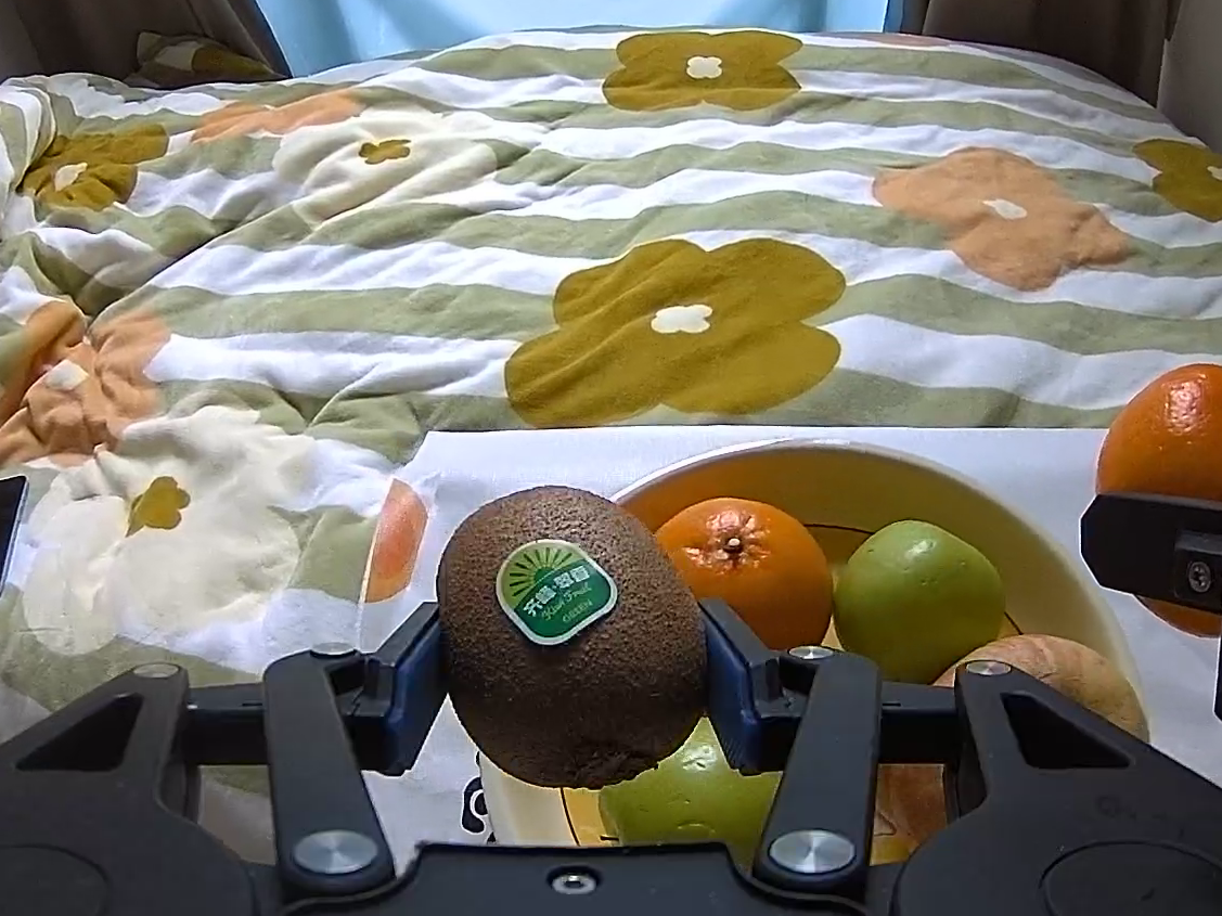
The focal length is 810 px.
the fuzzy brown kiwi at pixel (573, 634) width, estimated - 4.5 cm
estimated depth of the fuzzy brown kiwi at pixel (573, 634) - 13.2 cm
